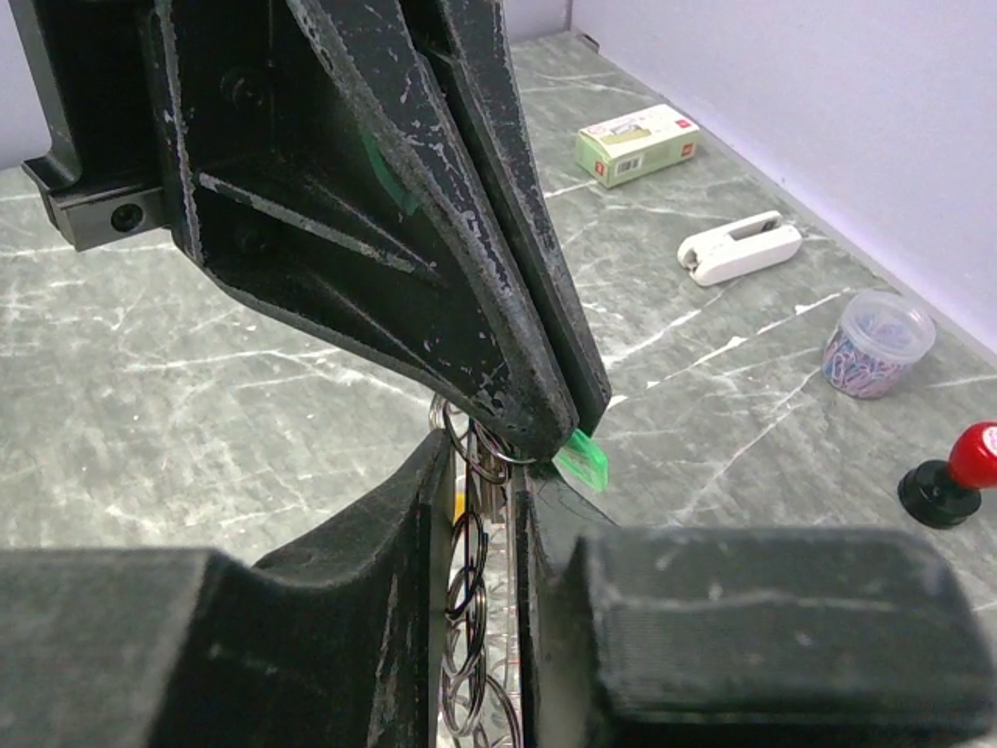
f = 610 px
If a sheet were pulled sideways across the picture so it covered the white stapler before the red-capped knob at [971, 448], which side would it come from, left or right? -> left
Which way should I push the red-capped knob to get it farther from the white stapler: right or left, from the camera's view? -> right
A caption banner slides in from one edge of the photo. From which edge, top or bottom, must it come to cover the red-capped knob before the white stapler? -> bottom
